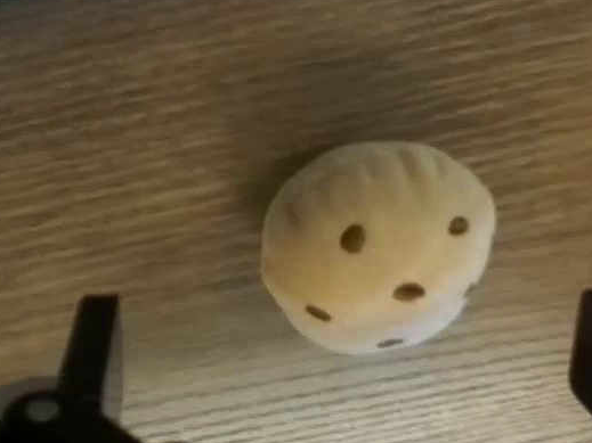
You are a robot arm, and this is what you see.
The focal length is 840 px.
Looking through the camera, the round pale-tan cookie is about 0.17 m away.
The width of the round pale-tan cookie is 0.05 m.
